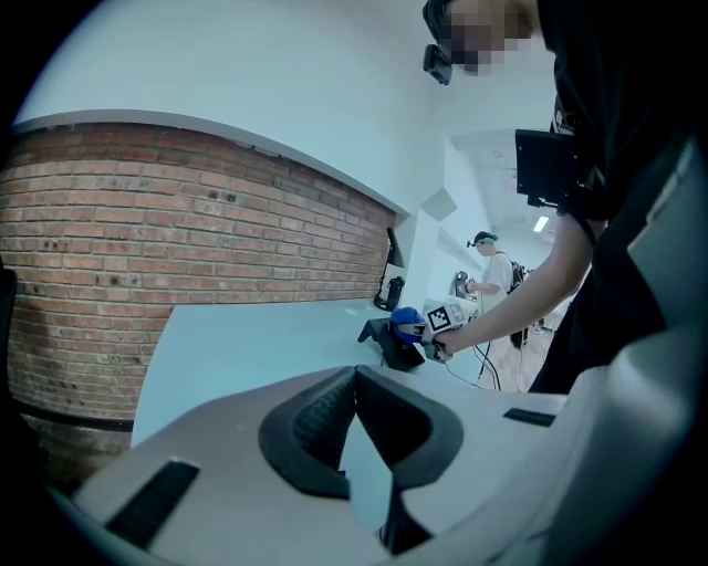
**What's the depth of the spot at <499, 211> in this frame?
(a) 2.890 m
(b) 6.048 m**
a

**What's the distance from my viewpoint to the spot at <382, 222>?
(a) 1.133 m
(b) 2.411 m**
a

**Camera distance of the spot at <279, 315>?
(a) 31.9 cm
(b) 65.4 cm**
b

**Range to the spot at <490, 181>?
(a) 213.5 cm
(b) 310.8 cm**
a

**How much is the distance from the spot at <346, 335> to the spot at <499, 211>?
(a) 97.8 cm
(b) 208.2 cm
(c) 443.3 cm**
c

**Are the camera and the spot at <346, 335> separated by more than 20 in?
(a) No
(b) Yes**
b

